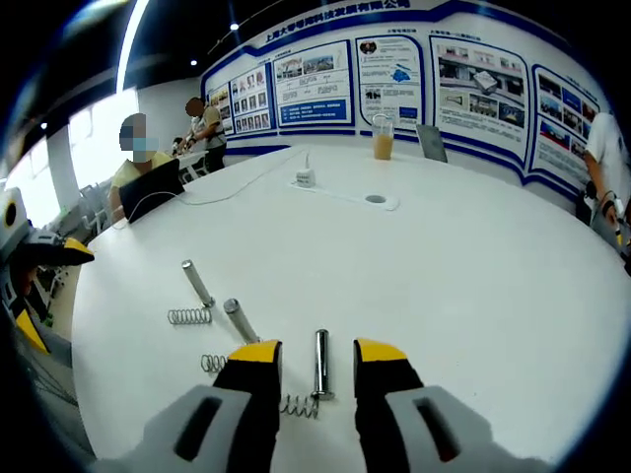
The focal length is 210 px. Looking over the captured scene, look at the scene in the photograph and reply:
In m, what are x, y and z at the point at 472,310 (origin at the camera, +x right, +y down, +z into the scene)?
(0.159, 0.070, 0.163)

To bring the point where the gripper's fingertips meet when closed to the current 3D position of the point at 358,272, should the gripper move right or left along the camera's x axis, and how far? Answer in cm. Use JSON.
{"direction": "right", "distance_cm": 4.0}

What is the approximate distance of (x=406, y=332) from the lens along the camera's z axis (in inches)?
6.27

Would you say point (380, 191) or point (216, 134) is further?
point (216, 134)

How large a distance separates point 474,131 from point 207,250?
208.3 cm

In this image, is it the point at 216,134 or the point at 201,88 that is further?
the point at 201,88

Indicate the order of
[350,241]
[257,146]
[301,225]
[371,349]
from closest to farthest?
1. [371,349]
2. [350,241]
3. [301,225]
4. [257,146]

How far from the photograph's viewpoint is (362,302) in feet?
0.634

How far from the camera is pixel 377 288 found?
207 mm

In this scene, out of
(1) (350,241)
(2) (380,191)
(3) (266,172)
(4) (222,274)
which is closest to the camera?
(4) (222,274)

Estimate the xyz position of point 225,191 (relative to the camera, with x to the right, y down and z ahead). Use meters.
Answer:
(-0.253, -0.141, 0.508)

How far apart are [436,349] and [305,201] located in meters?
0.339

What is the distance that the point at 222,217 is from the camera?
0.374 metres

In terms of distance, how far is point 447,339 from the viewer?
145 mm

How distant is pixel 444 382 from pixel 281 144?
3.116 metres

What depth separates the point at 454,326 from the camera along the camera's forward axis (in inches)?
6.06

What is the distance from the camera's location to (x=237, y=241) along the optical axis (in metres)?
0.297

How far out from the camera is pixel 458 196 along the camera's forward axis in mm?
410

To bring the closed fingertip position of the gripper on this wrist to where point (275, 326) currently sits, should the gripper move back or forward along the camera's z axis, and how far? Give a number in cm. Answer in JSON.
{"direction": "forward", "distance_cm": 5.0}

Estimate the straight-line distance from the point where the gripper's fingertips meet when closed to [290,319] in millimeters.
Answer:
64

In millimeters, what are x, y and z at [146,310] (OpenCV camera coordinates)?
(-216, 84, 182)

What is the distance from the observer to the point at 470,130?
4.152 ft

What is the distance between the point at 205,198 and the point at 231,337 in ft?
1.440

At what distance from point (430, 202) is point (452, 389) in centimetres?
35.9

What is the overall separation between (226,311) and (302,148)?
102.8cm

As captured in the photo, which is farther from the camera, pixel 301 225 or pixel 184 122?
pixel 184 122

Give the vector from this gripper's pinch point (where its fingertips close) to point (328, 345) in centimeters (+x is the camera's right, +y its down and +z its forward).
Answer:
(0.4, 2.3, 3.2)
